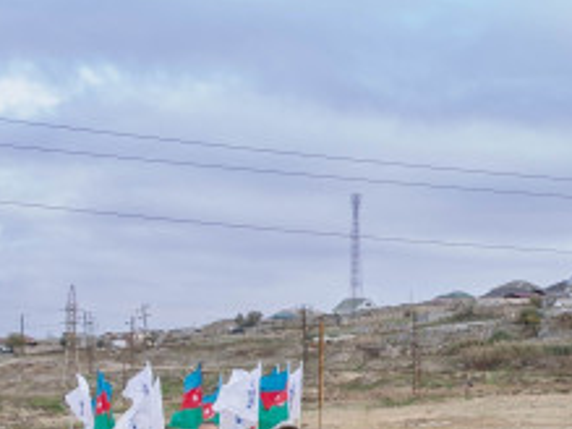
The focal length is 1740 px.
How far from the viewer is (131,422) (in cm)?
1641

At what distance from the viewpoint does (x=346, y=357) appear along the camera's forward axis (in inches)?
2843

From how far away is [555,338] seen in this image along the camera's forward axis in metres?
75.5

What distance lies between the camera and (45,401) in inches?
2303

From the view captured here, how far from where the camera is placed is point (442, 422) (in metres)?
46.0

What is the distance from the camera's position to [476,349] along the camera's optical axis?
6964cm

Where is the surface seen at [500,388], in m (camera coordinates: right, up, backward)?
(6.91, -5.60, -55.82)

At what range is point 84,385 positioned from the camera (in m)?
18.2

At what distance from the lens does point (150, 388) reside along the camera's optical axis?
54.4 feet

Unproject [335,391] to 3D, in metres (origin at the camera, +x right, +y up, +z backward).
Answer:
(1.70, -6.05, -59.65)

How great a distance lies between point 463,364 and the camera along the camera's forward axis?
2634 inches
